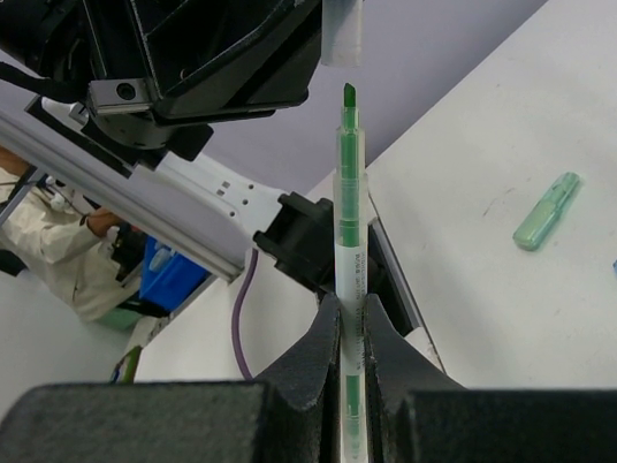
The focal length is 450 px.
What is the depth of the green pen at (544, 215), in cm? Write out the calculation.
Physical size ≈ 8.7 cm
Edge pixels: (521, 247), (576, 174)
Size in the image = √((576 - 521)² + (247 - 174)²) = 91 px
Depth = focal length · physical size / size in the image = 450 · 8.7 / 91 = 43.0 cm
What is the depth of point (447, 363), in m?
0.416
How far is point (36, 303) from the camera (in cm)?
232.6
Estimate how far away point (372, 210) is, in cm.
64.1
